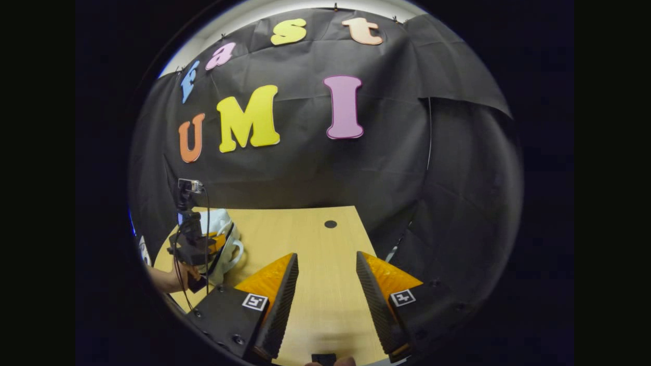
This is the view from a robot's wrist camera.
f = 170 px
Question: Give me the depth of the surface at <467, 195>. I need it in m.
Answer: Around 0.659 m.

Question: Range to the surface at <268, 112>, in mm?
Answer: Around 749 mm.

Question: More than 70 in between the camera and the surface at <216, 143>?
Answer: Nope.

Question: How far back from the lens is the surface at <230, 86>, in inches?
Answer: Around 26.7 in.

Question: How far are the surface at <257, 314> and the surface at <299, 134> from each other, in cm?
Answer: Around 81.2 cm.

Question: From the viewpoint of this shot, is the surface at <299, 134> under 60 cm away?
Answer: Nope.

